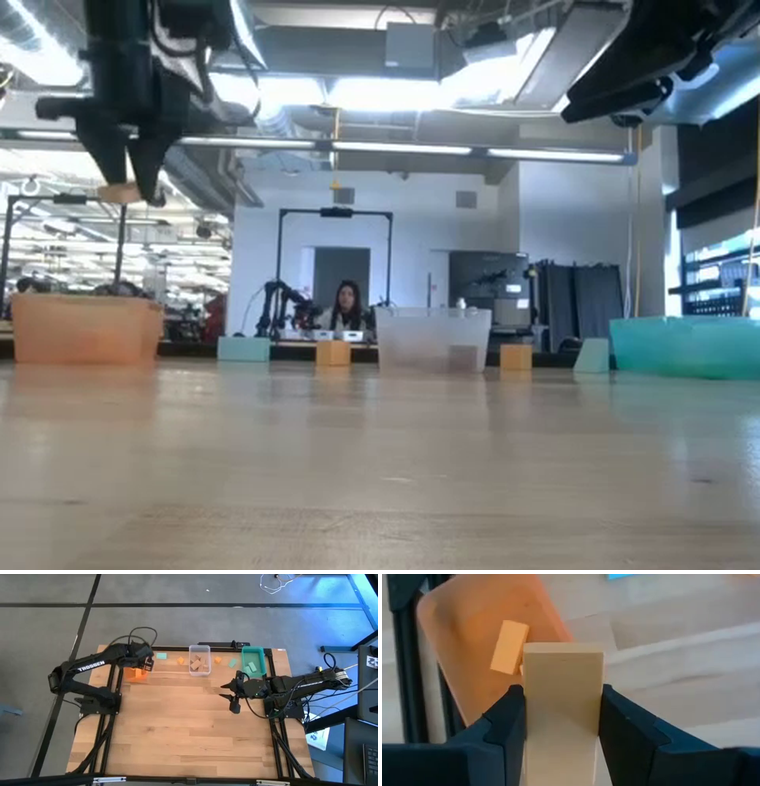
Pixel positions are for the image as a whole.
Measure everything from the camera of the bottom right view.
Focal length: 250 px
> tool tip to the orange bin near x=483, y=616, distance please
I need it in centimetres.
23 centimeters in a straight line.
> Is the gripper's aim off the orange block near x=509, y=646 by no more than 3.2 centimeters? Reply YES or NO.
NO.
